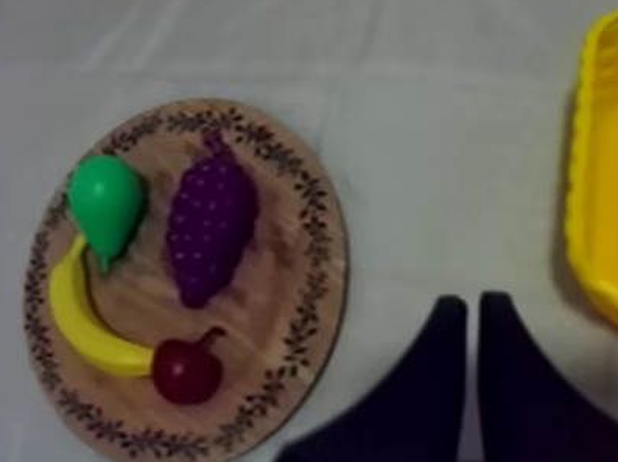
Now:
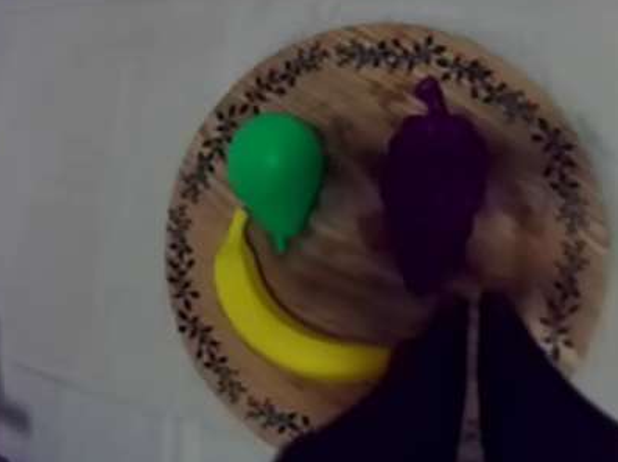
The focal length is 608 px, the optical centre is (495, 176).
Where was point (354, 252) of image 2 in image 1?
[154, 276]
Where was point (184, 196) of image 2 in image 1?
[48, 224]
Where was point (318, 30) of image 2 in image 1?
[158, 103]
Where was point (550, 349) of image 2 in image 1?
[289, 366]
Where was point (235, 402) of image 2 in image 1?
[52, 390]
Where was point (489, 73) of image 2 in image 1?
[271, 136]
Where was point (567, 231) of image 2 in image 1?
[312, 263]
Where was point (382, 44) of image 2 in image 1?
[199, 114]
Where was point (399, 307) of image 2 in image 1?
[180, 322]
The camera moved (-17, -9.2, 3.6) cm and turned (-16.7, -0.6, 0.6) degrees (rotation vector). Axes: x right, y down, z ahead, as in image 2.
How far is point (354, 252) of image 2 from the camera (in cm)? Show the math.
Match in image 1: (154, 276)
Lens distortion: too large to triangulate
Estimated depth ≈ 38.9 cm
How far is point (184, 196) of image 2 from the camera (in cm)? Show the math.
Match in image 1: (48, 224)
Lens distortion: too large to triangulate
Estimated depth ≈ 39.1 cm
